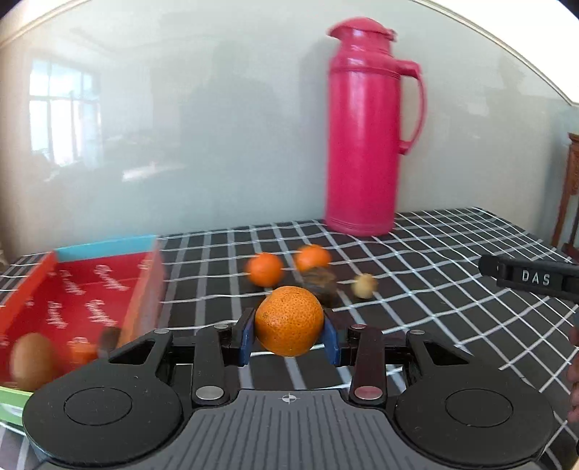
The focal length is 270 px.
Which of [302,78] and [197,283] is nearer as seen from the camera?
[197,283]

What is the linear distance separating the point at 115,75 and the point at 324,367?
556mm

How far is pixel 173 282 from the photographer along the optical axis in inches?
12.40

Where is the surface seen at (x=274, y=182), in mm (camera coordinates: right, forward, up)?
(-27, 497, 128)

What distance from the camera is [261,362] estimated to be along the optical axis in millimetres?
208

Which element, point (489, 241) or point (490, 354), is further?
point (489, 241)

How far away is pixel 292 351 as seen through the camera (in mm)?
117

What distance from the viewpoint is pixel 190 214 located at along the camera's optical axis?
0.485m

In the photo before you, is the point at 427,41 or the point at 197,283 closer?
the point at 197,283

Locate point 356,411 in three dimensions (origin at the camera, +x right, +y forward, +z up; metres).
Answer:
(0.016, 0.054, -0.038)

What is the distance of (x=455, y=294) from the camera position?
281 mm

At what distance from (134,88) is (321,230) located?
433 millimetres

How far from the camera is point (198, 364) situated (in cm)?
7.3

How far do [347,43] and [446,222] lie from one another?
15.87 inches

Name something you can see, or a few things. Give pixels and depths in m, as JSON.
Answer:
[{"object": "pink flask", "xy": [366, 127], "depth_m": 0.377}, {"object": "orange", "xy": [290, 320], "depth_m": 0.116}, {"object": "checked cloth", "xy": [416, 282], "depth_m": 0.311}, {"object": "red box", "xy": [91, 289], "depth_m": 0.282}]

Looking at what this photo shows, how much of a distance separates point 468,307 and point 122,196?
578 mm

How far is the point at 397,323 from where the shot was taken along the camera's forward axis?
0.247m

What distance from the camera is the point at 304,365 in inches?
8.08
